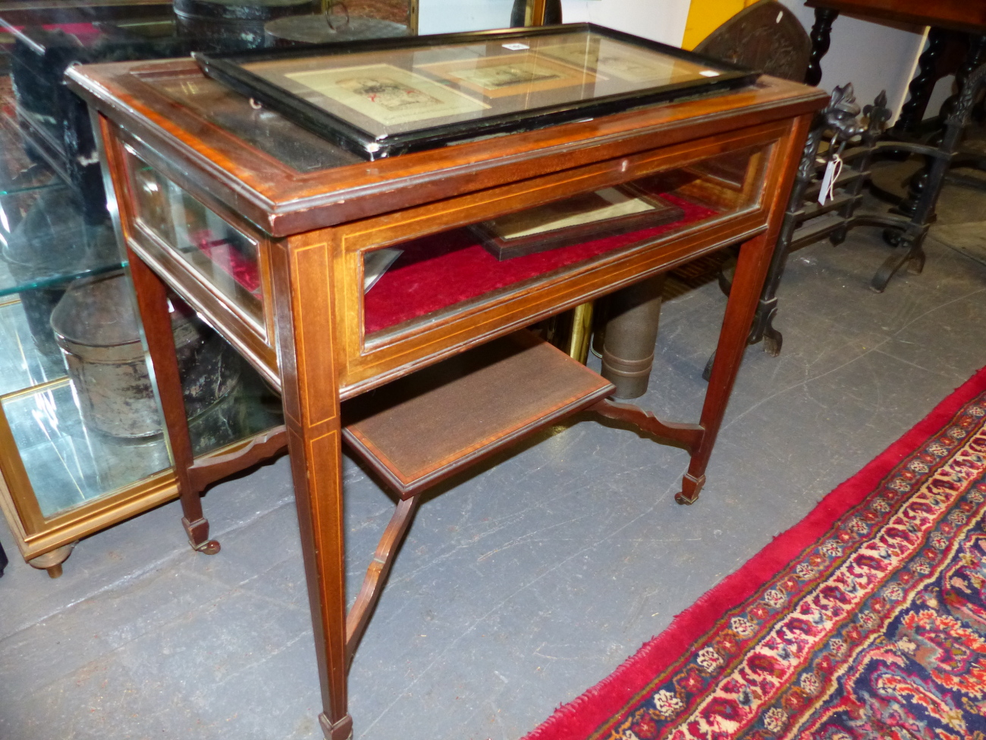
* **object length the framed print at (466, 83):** 0.73 m.
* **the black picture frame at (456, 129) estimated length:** 0.69 m.
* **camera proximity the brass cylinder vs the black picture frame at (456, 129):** The black picture frame.
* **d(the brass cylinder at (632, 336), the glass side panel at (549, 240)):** 0.83 m.
